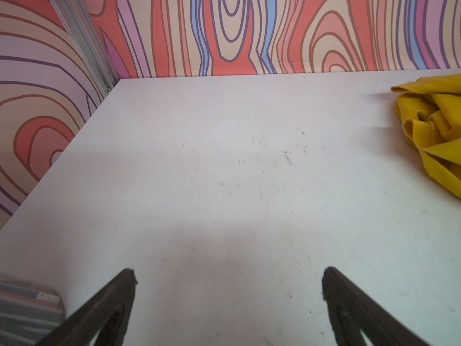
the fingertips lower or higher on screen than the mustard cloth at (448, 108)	lower
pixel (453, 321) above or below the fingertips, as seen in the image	below
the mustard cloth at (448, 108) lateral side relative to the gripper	right
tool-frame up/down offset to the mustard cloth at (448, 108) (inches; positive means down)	-2.0
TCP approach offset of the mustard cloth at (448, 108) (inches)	5.5
